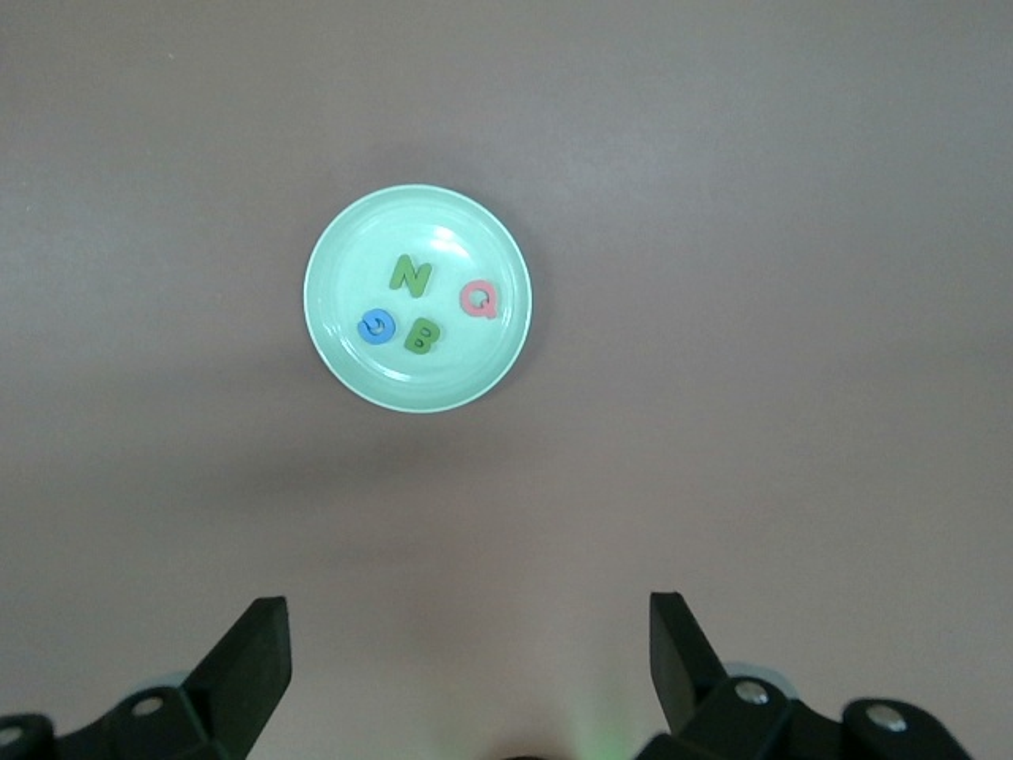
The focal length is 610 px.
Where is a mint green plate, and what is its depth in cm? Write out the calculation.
Pixel: (417, 293)
Edge pixels: (304, 299), (531, 299)
Size in pixels = 531 - 304 = 227 px
True size ≈ 19.7 cm
Depth = focal length * true size / size in pixels = 610 * 19.7 / 227 = 52.9 cm
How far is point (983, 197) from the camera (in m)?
0.552
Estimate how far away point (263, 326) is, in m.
0.559
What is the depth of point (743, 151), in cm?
53.8
